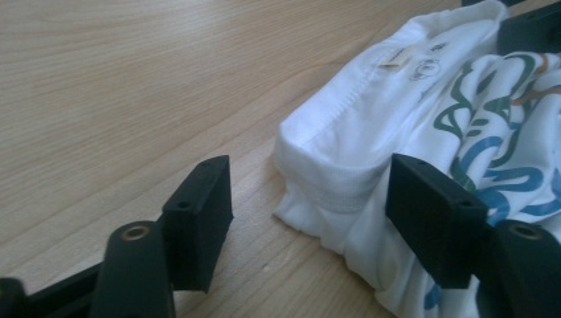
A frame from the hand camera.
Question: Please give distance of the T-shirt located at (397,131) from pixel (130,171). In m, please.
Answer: About 0.114 m.

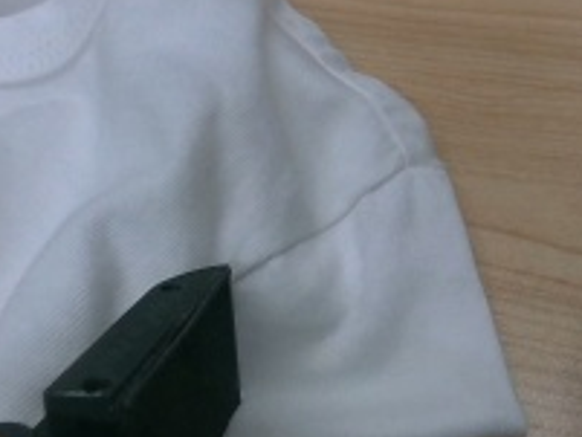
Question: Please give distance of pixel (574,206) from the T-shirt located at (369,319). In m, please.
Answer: About 0.049 m.

